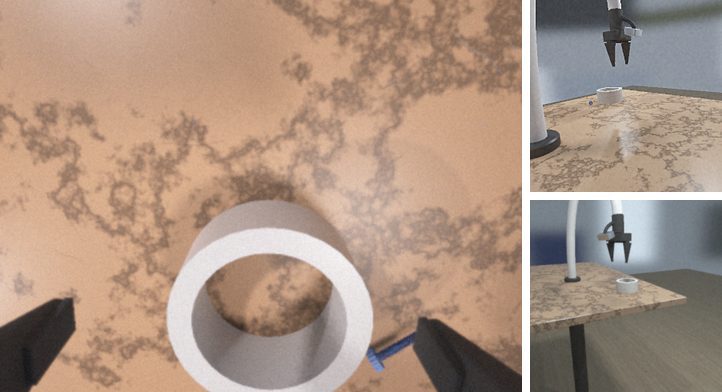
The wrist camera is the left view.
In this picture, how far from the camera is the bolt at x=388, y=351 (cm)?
Roughly 25.4 cm
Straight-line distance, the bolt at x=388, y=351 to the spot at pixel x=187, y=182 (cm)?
Roughly 15.4 cm
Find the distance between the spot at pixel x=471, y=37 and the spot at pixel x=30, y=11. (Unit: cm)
Roughly 21.9 cm
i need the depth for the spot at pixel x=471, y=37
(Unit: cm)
Roughly 21.8 cm
